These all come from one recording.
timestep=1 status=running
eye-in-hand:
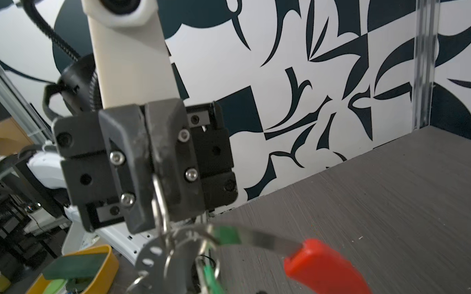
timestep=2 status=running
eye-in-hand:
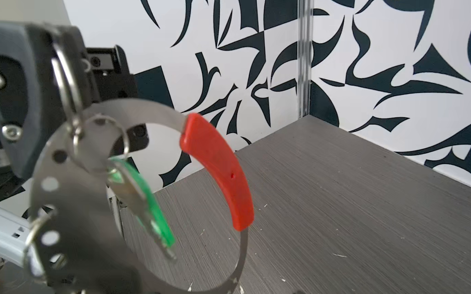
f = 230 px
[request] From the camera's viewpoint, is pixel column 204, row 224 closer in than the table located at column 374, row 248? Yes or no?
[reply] no
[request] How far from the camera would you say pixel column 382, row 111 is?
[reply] 66.5cm
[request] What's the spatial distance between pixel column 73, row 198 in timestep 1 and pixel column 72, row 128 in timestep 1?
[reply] 3.8cm
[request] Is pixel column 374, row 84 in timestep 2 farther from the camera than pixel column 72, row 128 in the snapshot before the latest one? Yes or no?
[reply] yes
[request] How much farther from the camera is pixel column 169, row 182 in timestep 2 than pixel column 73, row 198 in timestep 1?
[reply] 63.3cm
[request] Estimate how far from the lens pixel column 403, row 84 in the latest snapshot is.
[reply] 59.7cm
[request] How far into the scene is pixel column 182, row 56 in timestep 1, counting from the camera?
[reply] 58.6cm
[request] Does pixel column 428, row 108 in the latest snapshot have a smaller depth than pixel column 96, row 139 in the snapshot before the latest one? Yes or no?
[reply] no
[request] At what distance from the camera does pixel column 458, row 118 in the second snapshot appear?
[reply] 52.5cm
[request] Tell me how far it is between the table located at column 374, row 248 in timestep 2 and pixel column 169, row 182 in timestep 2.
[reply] 59.4cm
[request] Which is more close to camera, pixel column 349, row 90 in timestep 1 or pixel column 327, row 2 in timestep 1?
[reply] pixel column 327, row 2 in timestep 1
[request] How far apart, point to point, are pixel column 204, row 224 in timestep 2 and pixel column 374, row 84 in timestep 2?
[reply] 57.7cm
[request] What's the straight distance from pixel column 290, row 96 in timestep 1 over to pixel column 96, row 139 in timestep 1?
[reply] 60.7cm
